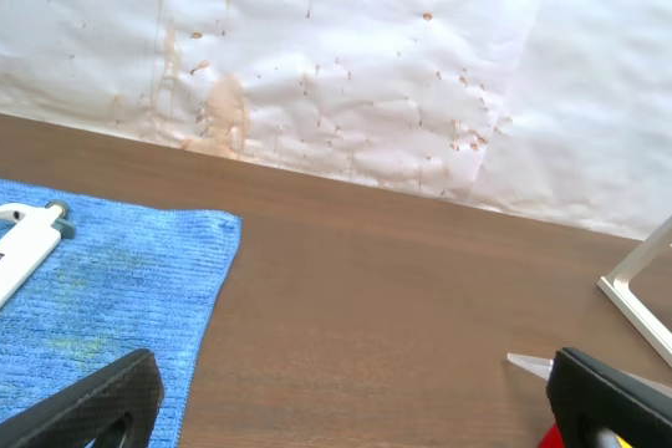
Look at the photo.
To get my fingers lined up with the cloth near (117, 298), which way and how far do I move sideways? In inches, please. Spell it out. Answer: Seven inches to the left.
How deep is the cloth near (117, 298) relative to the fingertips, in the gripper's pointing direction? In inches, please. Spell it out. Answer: Seven inches.
